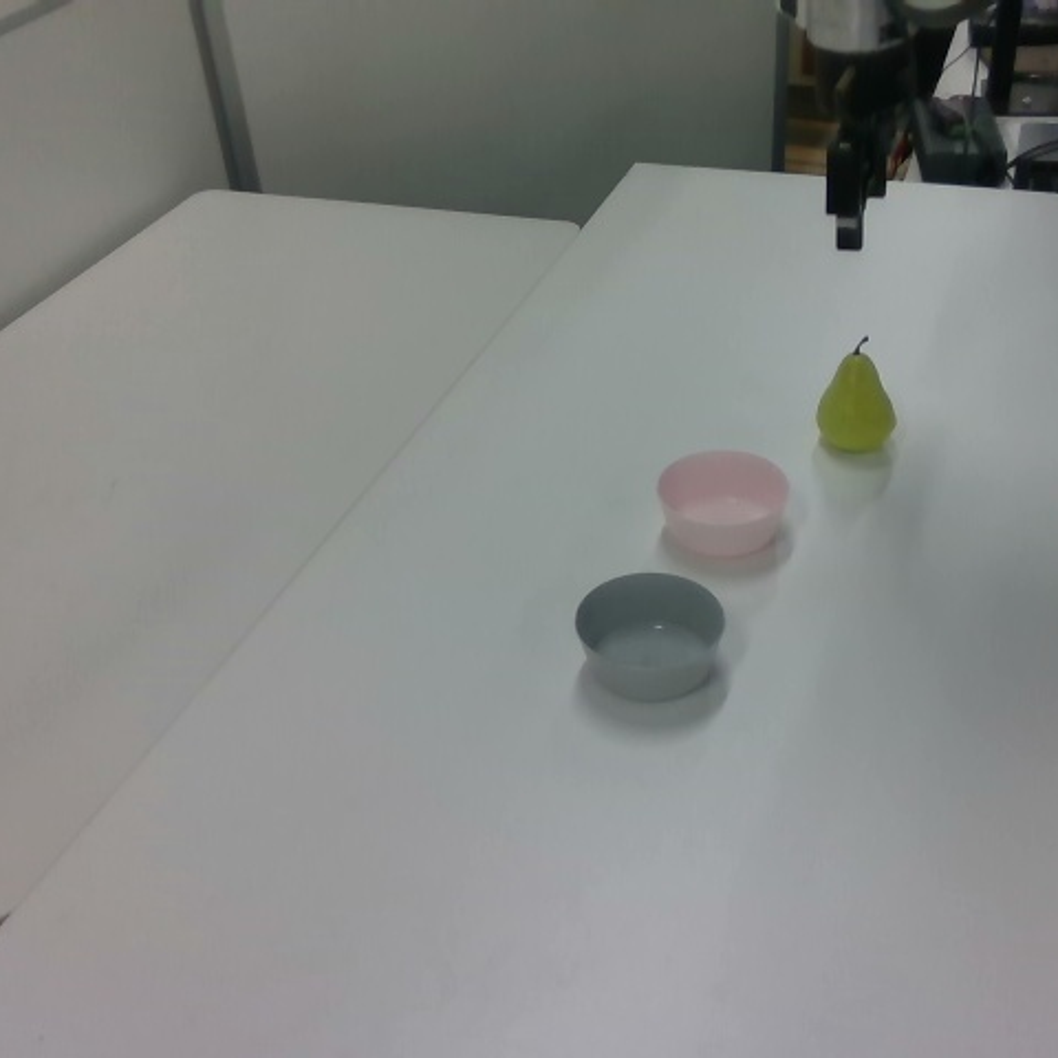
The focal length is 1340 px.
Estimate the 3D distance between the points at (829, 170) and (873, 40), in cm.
10.3
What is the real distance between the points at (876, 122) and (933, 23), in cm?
19.7
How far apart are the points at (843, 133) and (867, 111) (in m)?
0.026
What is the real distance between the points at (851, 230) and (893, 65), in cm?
13.4
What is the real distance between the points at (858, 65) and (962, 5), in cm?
15.8
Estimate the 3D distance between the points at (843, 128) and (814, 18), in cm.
9.1
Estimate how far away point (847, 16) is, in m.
1.016
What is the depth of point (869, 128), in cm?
109.6
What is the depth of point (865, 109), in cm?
106.8
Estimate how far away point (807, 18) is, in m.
1.048
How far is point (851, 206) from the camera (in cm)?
108.6
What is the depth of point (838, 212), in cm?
109.5
